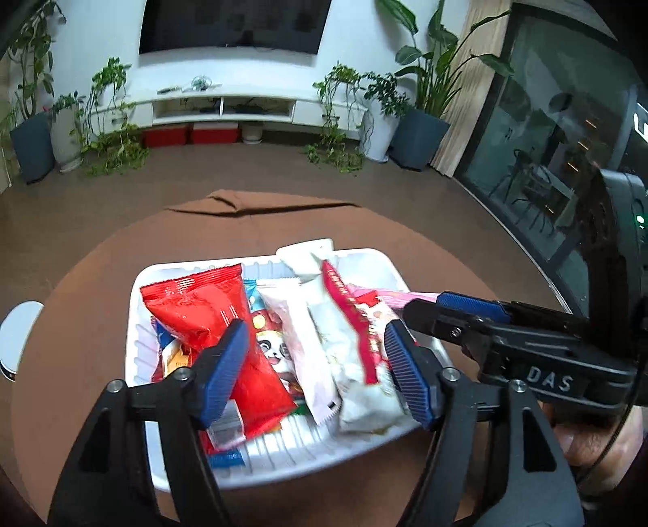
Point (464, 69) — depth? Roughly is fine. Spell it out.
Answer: one hundred fifty-eight centimetres
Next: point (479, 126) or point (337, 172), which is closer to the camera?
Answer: point (337, 172)
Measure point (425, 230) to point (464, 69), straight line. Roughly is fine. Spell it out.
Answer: one hundred eighty-two centimetres
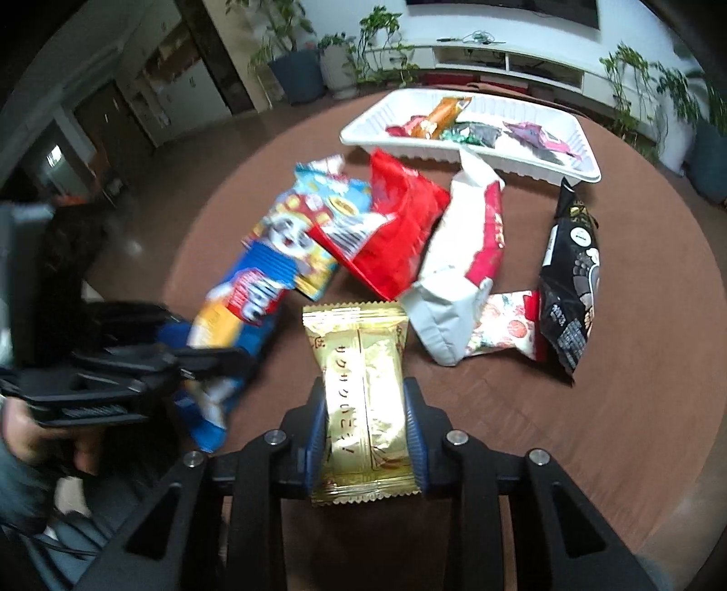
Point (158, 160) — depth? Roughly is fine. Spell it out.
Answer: two hundred sixty centimetres
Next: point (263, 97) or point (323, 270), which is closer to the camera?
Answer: point (323, 270)
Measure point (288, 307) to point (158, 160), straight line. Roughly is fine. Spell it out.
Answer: four hundred twenty-three centimetres
